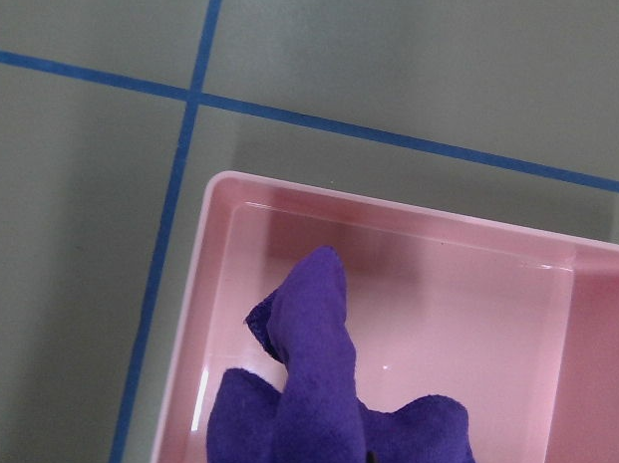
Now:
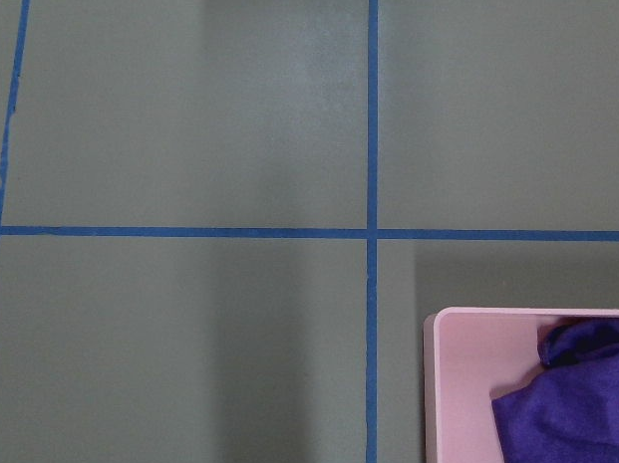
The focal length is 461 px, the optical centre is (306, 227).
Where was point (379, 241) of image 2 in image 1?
[199, 105]
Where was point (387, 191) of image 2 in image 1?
[221, 50]
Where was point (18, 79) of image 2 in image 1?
out of view
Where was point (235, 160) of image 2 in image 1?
out of view
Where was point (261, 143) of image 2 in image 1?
out of view
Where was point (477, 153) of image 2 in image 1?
[335, 29]
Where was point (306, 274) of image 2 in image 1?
[102, 128]
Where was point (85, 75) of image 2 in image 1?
out of view
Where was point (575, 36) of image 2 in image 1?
out of view
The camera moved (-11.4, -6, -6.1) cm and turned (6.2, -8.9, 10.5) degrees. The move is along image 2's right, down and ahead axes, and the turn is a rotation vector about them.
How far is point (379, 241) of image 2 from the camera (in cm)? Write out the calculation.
Match in image 1: (199, 105)
Lens distortion: small
With the camera's turn undone = (199, 105) rotated by (-6.2, 8.9, -10.5) degrees = (259, 173)
Shift in x = 259 - 379 = -120 px
Pixels from centre = 259 - 306 = -47 px
Depth = (focal length * move right - pixels from centre * move ahead) / shift = (461 * (-11.4) - (-47) * (-6.1)) / (-120) = (-5255.4 - 286.7) / (-120) = -5542.1 / (-120) = 46.2 cm
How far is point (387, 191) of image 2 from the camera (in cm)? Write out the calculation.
Match in image 1: (221, 50)
Lens distortion: small
With the camera's turn undone = (221, 50) rotated by (-6.2, 8.9, -10.5) degrees = (270, 119)
Shift in x = 270 - 387 = -117 px
Pixels from centre = 270 - 306 = -36 px
Depth = (focal length * move right - pixels from centre * move ahead) / shift = (461 * (-11.4) - (-36) * (-6.1)) / (-117) = (-5255.4 - 219.6) / (-117) = -5475 / (-117) = 46.8 cm
